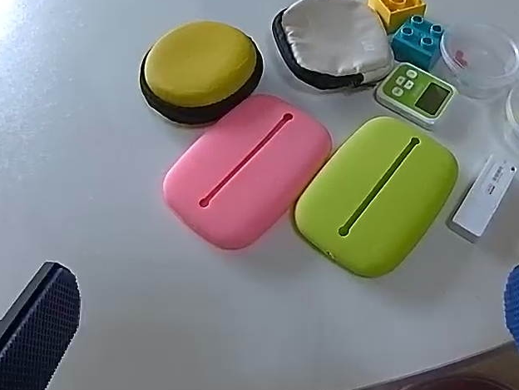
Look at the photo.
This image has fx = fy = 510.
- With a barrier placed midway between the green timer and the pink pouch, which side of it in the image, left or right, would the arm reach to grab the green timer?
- Right
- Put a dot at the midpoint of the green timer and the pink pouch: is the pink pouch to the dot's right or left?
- Left
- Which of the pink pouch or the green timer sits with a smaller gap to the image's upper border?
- The green timer
